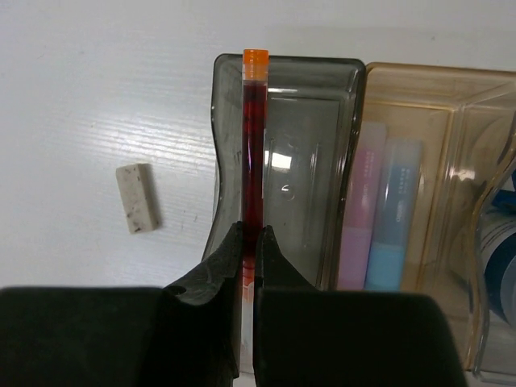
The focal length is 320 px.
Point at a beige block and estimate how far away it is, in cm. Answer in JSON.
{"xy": [138, 197], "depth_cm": 24.6}
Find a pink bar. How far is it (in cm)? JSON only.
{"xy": [361, 205], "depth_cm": 21.5}
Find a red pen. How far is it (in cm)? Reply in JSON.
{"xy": [254, 138], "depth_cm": 12.7}
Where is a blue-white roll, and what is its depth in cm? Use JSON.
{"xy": [501, 242], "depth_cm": 17.9}
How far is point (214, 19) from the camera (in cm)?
22.9
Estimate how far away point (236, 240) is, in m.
0.12
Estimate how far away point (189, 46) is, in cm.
23.4
